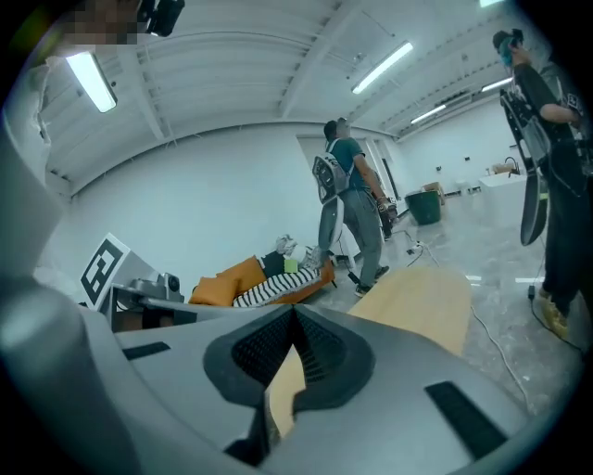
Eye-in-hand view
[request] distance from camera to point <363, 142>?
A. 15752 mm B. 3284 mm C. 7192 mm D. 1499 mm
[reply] B. 3284 mm
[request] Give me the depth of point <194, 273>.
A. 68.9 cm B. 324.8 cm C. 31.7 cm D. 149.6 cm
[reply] D. 149.6 cm
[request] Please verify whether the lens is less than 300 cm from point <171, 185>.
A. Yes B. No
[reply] A. Yes
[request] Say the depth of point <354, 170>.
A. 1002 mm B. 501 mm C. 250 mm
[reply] A. 1002 mm
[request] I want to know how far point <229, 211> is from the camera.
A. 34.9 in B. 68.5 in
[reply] B. 68.5 in
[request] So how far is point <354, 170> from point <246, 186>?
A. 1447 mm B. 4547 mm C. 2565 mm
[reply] A. 1447 mm
